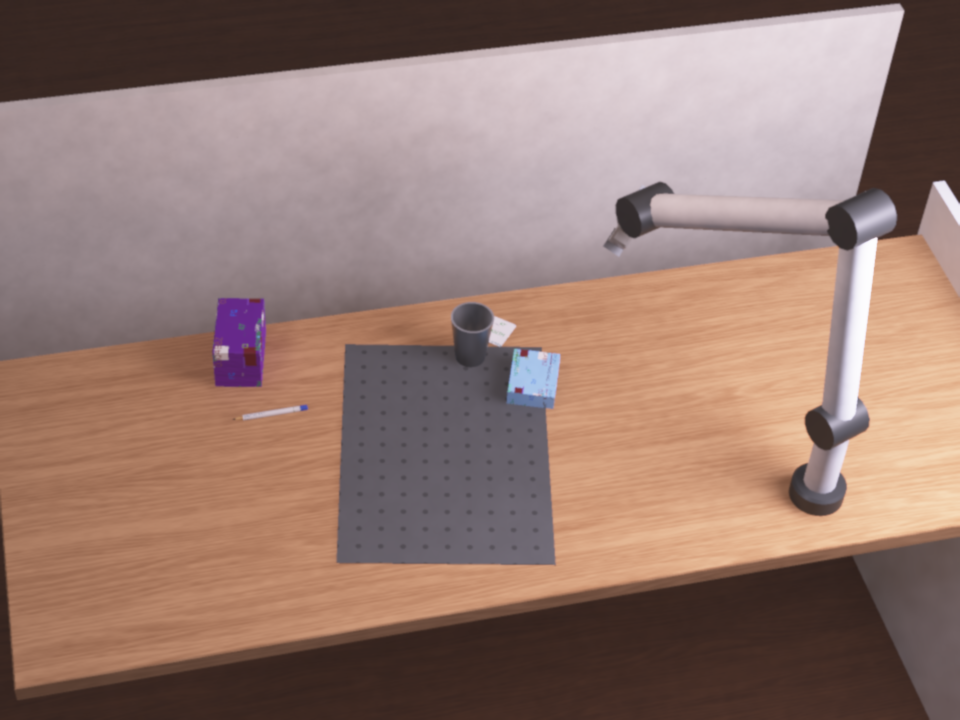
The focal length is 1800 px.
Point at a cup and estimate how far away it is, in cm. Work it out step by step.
Location: (471, 332)
Opposite edges: (472, 302), (472, 366)
Apparent size = 366 - 302 = 64 px
Actual size ~ 9.7 cm
Distance = focal length * actual size / apparent size = 1800 * 9.7 / 64 = 272.8 cm
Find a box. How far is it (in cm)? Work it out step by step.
Location: (533, 378)
Opposite edges: (510, 375), (556, 381)
Apparent size = sqrt((556 - 510)**2 + (381 - 375)**2) = 46 px
Actual size ~ 6.9 cm
Distance = focal length * actual size / apparent size = 1800 * 6.9 / 46 = 270.0 cm
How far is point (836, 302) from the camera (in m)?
2.334
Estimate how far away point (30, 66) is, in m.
4.417
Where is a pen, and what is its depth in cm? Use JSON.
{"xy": [272, 412], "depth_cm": 264.9}
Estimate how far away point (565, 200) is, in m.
3.119
